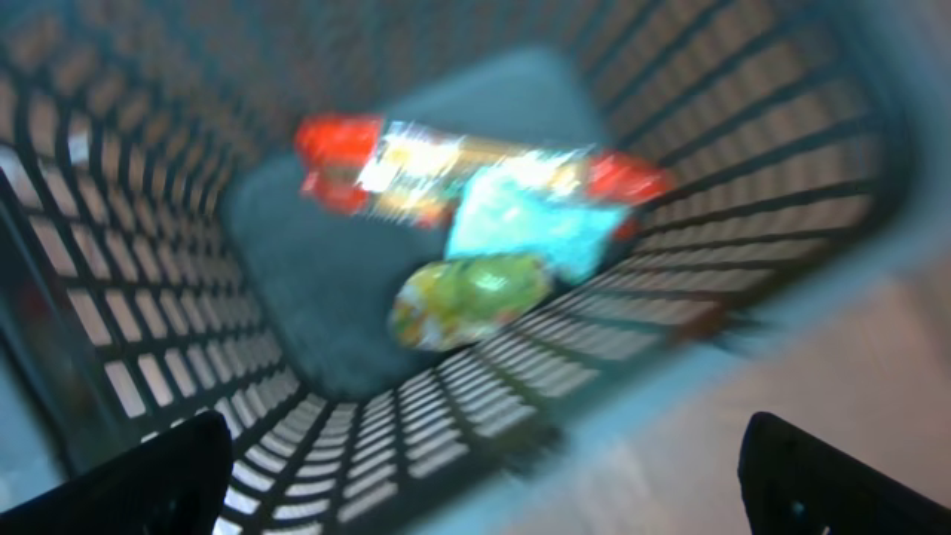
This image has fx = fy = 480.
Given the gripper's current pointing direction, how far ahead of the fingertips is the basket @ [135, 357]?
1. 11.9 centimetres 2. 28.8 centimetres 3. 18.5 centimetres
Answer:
1.
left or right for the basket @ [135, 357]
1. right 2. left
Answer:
2.
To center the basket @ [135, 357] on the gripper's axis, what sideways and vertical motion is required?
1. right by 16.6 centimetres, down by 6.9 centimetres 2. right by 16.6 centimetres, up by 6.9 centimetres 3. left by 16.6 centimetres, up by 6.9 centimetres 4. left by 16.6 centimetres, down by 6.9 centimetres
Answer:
4.
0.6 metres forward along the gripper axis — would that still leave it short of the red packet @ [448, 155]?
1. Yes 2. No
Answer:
2.
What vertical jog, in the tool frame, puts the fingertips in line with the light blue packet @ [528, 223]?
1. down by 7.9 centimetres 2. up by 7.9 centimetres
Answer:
1.
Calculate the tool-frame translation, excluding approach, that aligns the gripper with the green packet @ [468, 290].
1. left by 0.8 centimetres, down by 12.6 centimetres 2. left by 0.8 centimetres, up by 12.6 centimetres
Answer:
1.
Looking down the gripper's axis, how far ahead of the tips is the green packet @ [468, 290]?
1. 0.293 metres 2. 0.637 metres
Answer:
1.
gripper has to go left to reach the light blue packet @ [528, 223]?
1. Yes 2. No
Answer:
2.
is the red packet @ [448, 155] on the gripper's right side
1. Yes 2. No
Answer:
2.
